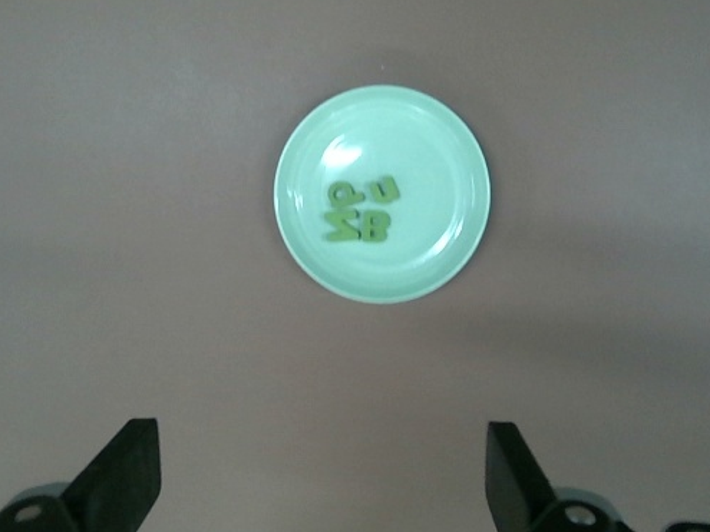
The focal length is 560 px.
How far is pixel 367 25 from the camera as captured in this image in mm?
510

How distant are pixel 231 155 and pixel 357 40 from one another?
0.163 meters

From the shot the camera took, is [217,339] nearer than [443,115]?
No

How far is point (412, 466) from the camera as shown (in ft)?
1.916

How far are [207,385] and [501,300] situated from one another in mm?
313

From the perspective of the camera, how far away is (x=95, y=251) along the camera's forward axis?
0.568 m

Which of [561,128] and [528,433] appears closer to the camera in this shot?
[561,128]

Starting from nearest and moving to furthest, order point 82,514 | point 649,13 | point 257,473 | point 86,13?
point 82,514
point 649,13
point 86,13
point 257,473

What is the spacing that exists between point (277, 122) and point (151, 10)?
161 mm

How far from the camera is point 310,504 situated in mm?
600

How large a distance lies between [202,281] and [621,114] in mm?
436

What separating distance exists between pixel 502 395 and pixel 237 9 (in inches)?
18.00

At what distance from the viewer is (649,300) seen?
536 millimetres

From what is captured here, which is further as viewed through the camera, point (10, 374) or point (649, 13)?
point (10, 374)

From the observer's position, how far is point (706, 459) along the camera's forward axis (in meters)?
0.560

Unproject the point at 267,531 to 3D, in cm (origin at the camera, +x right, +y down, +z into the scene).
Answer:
(-9.4, 28.6, 60.9)

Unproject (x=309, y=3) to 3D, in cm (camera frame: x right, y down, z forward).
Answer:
(-4.3, -24.6, 51.0)

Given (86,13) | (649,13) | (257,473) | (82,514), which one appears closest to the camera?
(82,514)

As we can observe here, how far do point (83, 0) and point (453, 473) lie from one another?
0.599 m

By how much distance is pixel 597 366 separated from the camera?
55.1 centimetres

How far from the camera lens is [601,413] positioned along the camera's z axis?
56.0 cm

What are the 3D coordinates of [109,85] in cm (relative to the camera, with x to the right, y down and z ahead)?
(-24.1, -17.7, 53.7)

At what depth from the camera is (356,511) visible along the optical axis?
1.960ft
